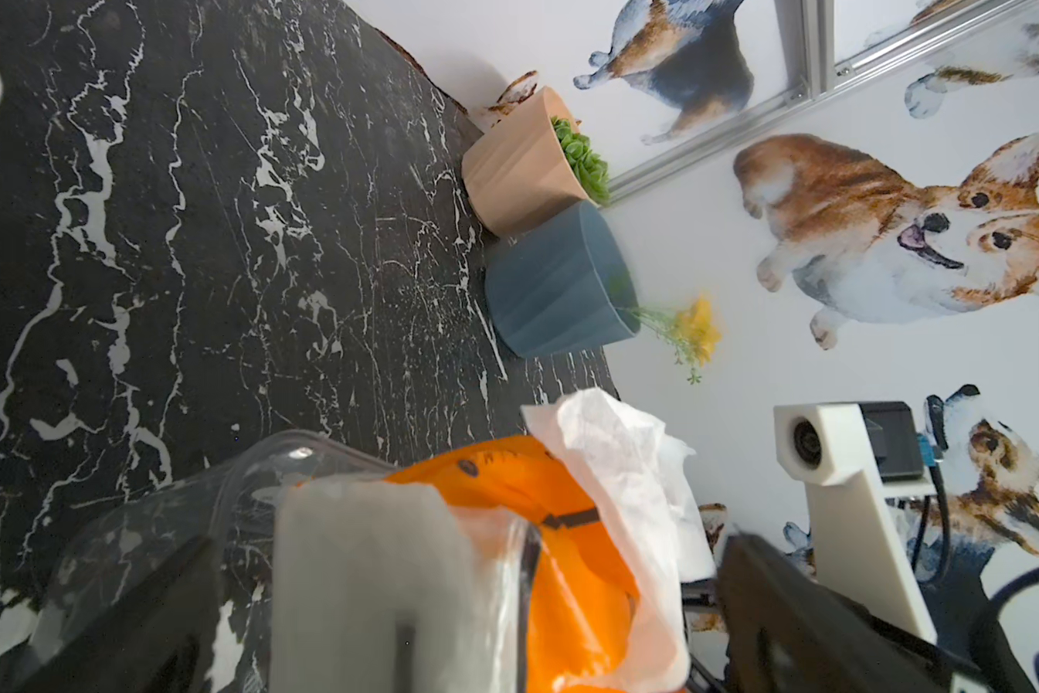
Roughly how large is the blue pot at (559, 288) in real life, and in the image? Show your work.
Real size ~ 11.8 cm
Edge pixels: (537, 227), (578, 350)
Apparent size = sqrt((578 - 537)**2 + (350 - 227)**2) = 130 px
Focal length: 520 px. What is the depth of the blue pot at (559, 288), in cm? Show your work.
Distance = focal length * real size / apparent size = 520 * 11.8 / 130 = 47.2 cm
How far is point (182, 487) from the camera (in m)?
0.22
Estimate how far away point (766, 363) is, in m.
0.73
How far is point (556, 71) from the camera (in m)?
0.68
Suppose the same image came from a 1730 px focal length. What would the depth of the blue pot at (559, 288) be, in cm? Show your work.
Distance = focal length * real size / apparent size = 1730 * 11.8 / 130 = 157.0 cm
